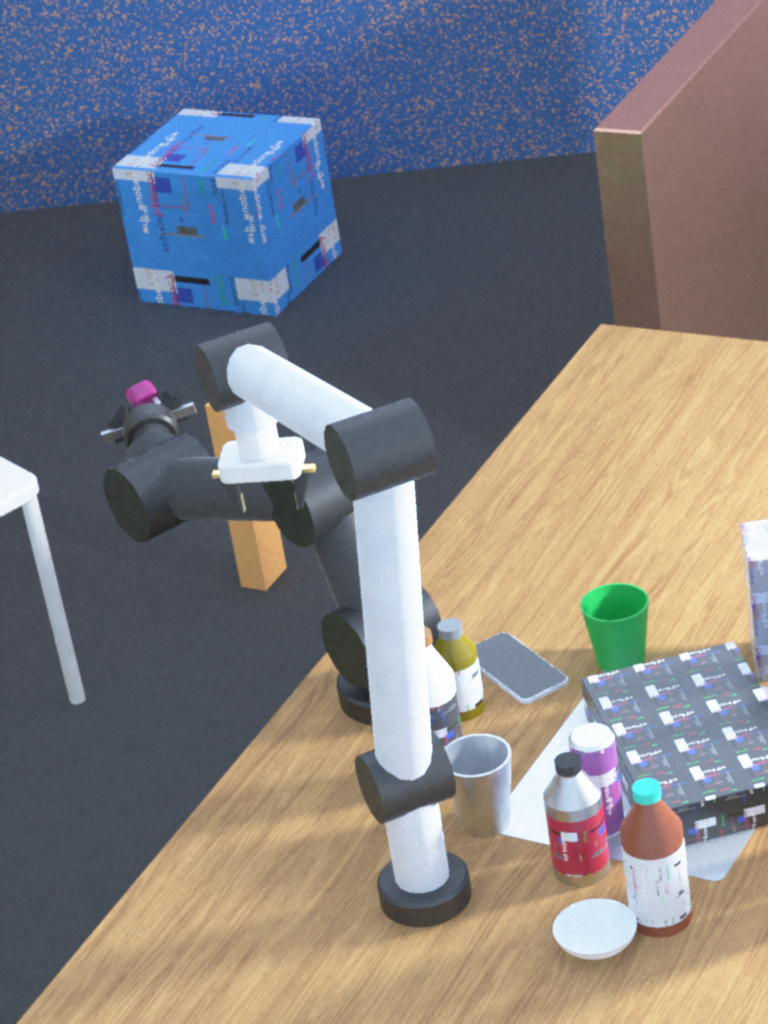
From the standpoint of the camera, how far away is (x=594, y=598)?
11.438 feet

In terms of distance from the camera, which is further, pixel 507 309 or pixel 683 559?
pixel 507 309

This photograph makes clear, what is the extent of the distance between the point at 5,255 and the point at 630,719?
3670 millimetres

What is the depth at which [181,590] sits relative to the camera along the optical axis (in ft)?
17.184

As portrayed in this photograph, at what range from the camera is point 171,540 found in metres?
5.400

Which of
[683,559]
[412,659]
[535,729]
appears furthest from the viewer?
[683,559]

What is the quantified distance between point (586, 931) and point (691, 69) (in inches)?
92.76

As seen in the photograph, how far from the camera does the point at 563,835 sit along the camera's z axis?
10.154 ft

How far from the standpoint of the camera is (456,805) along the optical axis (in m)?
3.219

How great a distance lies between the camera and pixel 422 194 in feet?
21.667

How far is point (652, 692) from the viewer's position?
332.9 centimetres

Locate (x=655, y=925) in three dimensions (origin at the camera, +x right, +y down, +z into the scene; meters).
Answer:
(0.298, 0.454, 3.029)

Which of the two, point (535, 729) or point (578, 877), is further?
point (535, 729)

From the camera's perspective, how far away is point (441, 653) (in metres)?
3.395

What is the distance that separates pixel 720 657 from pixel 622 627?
0.431 ft

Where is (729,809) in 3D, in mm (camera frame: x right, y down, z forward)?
(395, 340, 3151)

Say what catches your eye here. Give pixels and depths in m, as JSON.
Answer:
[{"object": "cup", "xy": [616, 624], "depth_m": 3.420}, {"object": "bowl", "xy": [595, 928], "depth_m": 3.059}]

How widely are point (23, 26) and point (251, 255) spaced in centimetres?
96.5
